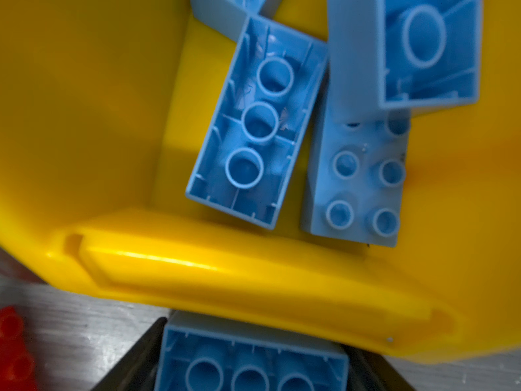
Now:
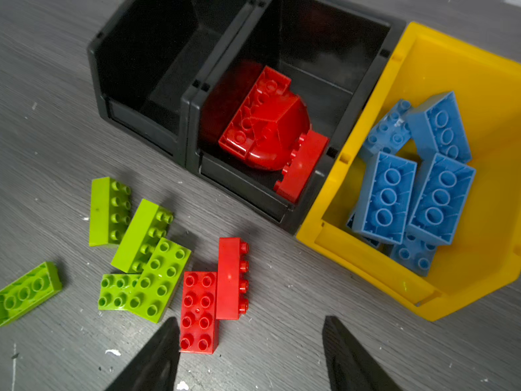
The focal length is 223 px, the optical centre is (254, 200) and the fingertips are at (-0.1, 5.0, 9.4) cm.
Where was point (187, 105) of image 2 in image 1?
out of view
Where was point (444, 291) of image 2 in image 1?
[460, 310]
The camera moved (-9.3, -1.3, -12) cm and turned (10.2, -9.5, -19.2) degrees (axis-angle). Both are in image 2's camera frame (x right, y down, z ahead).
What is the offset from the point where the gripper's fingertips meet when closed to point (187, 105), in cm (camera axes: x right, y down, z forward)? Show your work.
Match in image 1: out of view, so can't triangulate
Depth by eye: about 18.2 cm
Right of the camera: about -5.4 cm
Down from the camera: about -7.3 cm
From the fingertips = (right, down, depth) - fingertips = (-5.4, -7.3, 18.2) - (-0.1, 5.0, 9.4) = (-5.3, -12.3, 8.8) cm
Would the fingertips close on that exact spot? no
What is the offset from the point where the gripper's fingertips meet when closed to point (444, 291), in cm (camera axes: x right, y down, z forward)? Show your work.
Match in image 1: (460, 310)
Lens distortion: small
With the camera's turn undone = (460, 310) rotated by (-10.2, 9.5, 19.2) degrees = (508, 492)
Shift in y = 492 - 291 = 201 px
Pixels from centre = 492 - 200 = 292 px
Depth = (focal length * move down - pixels from centre * move ahead) / shift = (223 * (-1.3) - 292 * (-12)) / 201 = (-289.9 - (-3504)) / 201 = 3214.1 / 201 = 16.0 cm
Right of the camera: about 13.7 cm
Down from the camera: about 6.1 cm
From the fingertips = (right, down, depth) - fingertips = (13.7, 6.1, 16.0) - (-0.1, 5.0, 9.4) = (13.8, 1.1, 6.6) cm
Would the fingertips close on that exact spot? no
